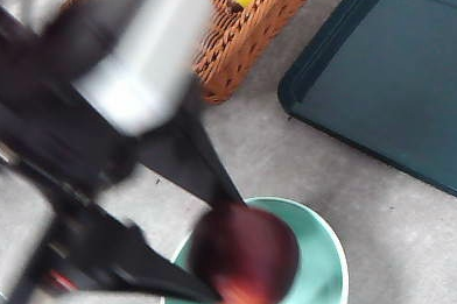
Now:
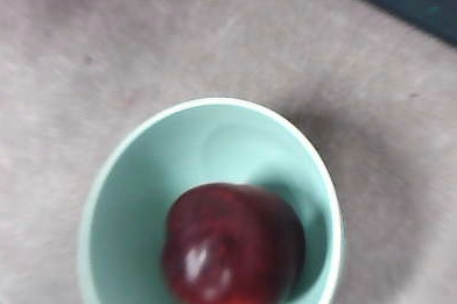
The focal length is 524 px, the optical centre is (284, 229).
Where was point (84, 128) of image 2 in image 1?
[150, 226]
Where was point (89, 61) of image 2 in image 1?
[157, 182]
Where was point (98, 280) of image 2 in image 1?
out of view
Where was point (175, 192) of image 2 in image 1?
hidden
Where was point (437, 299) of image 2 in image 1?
out of view
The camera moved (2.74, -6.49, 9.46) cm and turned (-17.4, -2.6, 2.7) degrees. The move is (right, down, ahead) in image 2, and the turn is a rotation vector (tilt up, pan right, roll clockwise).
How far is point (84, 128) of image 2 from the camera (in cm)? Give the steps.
Match in image 1: (150, 226)
Lens distortion: small
With the camera's turn undone = (150, 226) rotated by (17.4, 2.6, -2.7) degrees = (166, 69)
Shift in x = 166 - 84 = 82 px
Pixels from centre = 166 - 284 = -118 px
Depth = (focal length * move right - pixels from centre * move ahead) / shift = (524 * 2.74 - (-118) * 9.46) / 82 = (1435.76 - (-1116.28)) / 82 = 2552.04 / 82 = 31.1 cm
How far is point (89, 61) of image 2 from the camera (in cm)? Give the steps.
Match in image 1: (157, 182)
Lens distortion: small
With the camera's turn undone = (157, 182) rotated by (17.4, 2.6, -2.7) degrees = (167, 19)
Shift in x = 167 - 89 = 78 px
Pixels from centre = 167 - 284 = -117 px
Depth = (focal length * move right - pixels from centre * move ahead) / shift = (524 * 2.74 - (-117) * 9.46) / 78 = (1435.76 - (-1106.82)) / 78 = 2542.58 / 78 = 32.6 cm
